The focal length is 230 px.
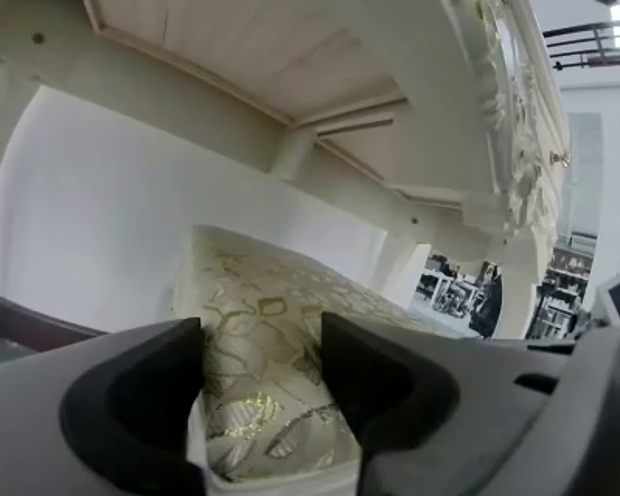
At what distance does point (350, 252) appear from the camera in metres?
0.703

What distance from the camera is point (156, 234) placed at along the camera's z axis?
391mm

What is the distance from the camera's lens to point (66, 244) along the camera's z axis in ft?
0.964

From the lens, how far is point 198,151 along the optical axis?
1.227 ft

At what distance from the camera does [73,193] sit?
10.83 inches

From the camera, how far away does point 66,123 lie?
0.729 feet

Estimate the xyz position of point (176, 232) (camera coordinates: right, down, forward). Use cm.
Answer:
(-26.1, -2.4, 41.4)

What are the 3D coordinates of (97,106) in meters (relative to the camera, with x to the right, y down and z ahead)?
(-0.343, -0.225, 0.238)

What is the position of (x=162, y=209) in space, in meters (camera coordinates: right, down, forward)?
(-0.278, -0.067, 0.383)

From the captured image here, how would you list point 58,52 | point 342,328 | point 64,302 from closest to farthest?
1. point 342,328
2. point 58,52
3. point 64,302

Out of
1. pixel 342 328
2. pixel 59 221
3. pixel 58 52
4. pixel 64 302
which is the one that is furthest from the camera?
pixel 64 302

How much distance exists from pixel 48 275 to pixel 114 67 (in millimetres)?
421

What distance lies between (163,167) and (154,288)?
257mm

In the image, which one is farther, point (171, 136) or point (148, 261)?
point (148, 261)

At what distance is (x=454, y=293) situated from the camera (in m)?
5.171

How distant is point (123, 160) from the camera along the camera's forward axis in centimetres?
30.8

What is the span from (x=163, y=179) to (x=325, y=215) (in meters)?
0.395

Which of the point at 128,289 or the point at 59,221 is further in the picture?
the point at 128,289

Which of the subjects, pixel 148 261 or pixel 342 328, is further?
pixel 148 261

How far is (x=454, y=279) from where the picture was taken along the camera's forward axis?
5.379m

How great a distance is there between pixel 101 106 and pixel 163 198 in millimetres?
202

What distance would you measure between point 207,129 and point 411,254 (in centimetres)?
62.0

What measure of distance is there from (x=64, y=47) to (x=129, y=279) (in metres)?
0.455
